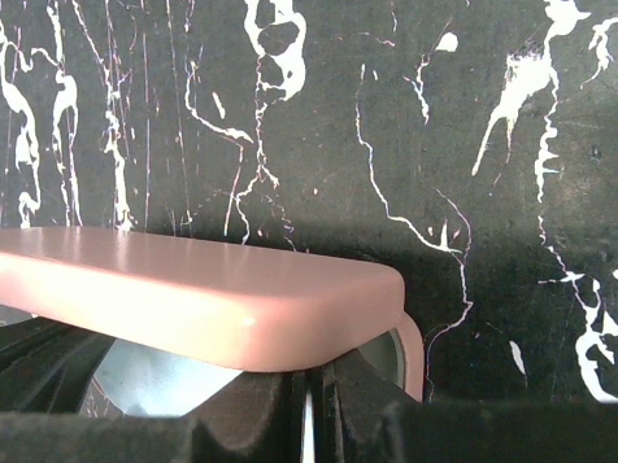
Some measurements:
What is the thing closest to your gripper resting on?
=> It is resting on a black surface with white marble-like veins.
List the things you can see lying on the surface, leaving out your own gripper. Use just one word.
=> Container
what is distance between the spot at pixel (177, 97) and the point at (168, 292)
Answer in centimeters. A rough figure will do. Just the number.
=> 14
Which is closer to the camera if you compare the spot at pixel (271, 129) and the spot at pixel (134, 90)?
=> spot at pixel (271, 129)
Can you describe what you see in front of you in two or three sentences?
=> A glossy pink object with rounded corners, which looks like a container, is close to me on a black surface with white marble-like veins. Part of a pale, bluish-white area shows beneath its thick pink edge. The dark parts of my gripper are at the bottom of the view.
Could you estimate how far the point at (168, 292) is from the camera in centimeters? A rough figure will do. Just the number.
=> 10
